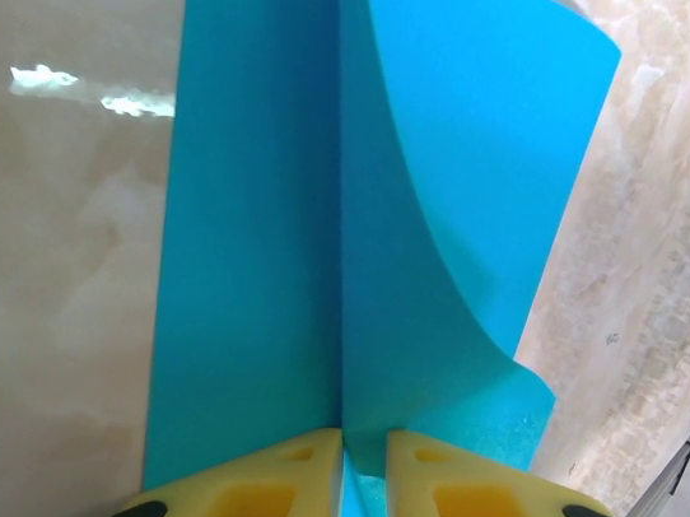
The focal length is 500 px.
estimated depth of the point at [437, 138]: 8.4 centimeters
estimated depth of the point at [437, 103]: 8.1 centimeters
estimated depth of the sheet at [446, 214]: 9.3 centimeters
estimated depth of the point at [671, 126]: 16.0 centimeters
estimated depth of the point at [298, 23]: 6.1 centimeters
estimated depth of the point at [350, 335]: 8.8 centimeters
